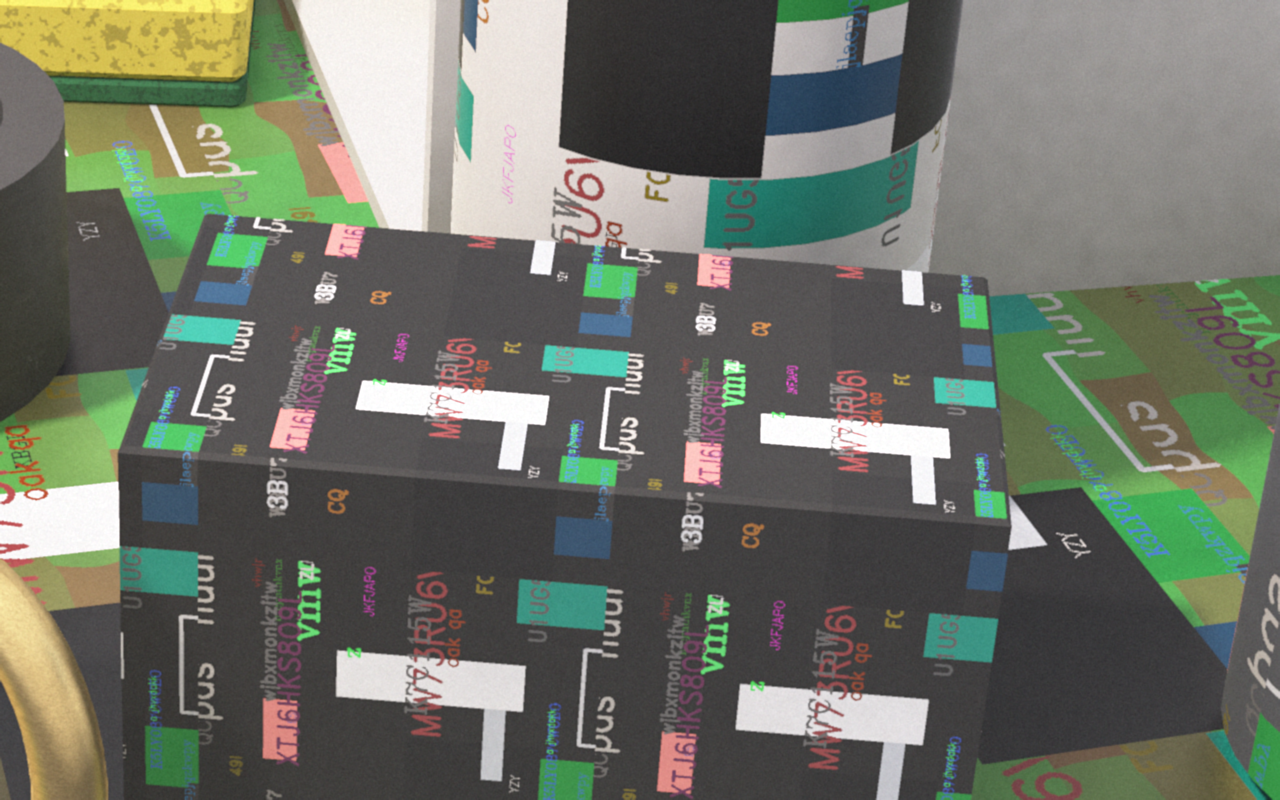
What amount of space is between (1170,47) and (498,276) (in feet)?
0.678

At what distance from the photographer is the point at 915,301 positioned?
504 millimetres

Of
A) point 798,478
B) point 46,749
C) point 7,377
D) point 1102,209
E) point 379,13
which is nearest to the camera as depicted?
point 46,749

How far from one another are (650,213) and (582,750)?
106 mm

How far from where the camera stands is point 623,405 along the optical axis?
47.0cm

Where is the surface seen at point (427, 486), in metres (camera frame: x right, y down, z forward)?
(-0.030, 0.012, 0.451)

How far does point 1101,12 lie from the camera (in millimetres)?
644

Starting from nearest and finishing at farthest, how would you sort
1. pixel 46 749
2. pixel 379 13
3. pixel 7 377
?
1. pixel 46 749
2. pixel 7 377
3. pixel 379 13

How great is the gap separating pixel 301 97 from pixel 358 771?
0.943 feet

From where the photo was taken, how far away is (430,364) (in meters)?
0.476

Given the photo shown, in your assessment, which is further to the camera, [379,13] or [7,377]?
[379,13]

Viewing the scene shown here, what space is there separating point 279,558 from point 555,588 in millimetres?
40

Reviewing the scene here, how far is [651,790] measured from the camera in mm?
476

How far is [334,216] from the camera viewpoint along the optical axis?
2.242ft

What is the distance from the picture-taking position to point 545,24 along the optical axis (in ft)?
1.742

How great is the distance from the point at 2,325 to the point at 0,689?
0.089 metres

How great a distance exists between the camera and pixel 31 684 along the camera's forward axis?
409 millimetres

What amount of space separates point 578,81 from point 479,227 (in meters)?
0.043

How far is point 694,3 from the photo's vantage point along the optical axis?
0.518m

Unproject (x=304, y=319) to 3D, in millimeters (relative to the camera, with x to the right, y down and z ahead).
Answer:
(-51, -12, 485)

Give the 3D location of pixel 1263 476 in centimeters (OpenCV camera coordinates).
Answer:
(12.0, 1.5, 61.6)

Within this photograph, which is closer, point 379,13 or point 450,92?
point 450,92
